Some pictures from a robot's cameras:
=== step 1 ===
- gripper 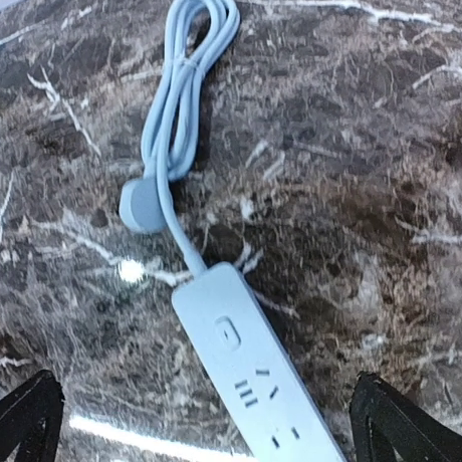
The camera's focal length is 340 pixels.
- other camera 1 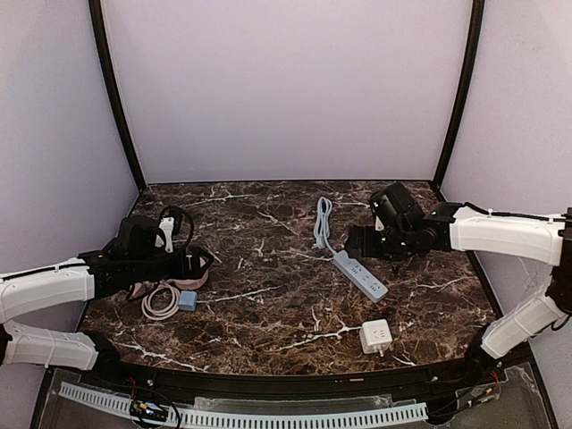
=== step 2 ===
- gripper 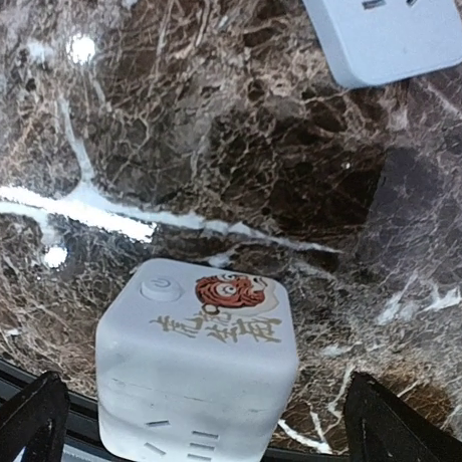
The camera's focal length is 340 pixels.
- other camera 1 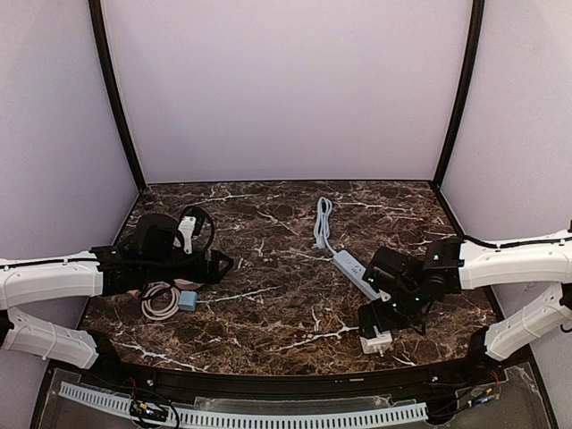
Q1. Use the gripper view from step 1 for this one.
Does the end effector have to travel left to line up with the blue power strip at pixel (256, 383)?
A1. No.

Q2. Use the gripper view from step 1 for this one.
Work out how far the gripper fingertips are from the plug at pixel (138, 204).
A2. 145 mm.

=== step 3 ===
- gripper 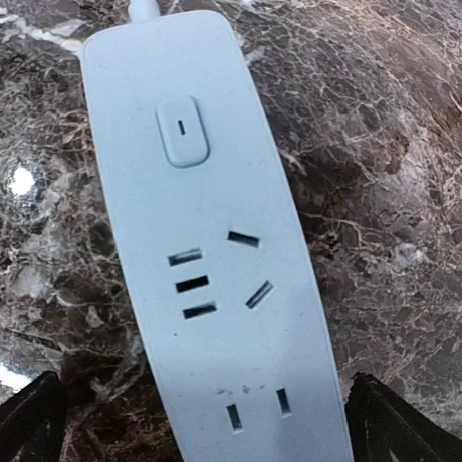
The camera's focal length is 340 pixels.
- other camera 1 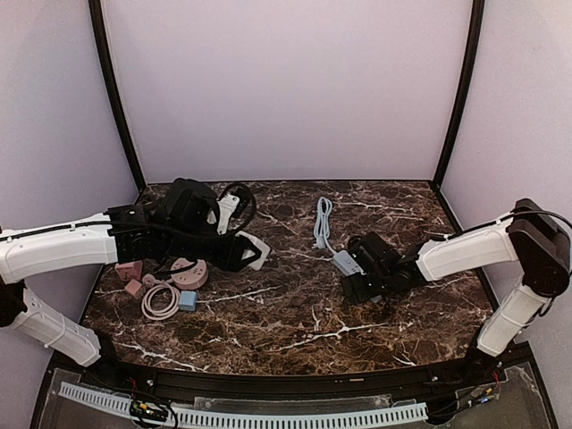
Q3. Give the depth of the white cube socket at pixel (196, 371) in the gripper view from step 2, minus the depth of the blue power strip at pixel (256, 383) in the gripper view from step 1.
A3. -94 mm.

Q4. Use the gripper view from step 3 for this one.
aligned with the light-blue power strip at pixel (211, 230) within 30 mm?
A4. No.

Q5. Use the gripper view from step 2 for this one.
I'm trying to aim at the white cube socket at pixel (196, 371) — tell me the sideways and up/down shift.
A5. 3 mm to the left, then 17 mm up.

